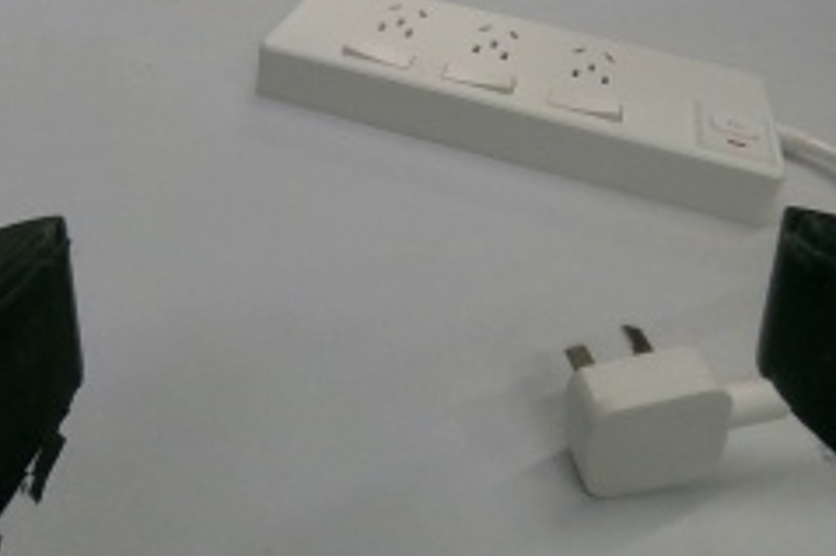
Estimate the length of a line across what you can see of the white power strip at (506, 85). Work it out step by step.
Actual size ≈ 21.1 cm
Opposite edges: (278, 26), (783, 157)
Size in the image = √((783 - 278)² + (157 - 26)²) = 522 px
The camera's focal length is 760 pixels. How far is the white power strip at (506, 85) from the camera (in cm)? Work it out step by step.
Depth = focal length · actual size / size in the image = 760 · 21.1 / 522 = 30.7 cm
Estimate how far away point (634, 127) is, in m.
0.30
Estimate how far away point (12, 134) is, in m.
0.30
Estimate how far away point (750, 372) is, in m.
0.23
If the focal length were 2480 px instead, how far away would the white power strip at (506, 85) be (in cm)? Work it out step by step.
Depth = focal length · actual size / size in the image = 2480 · 21.1 / 522 = 100.2 cm
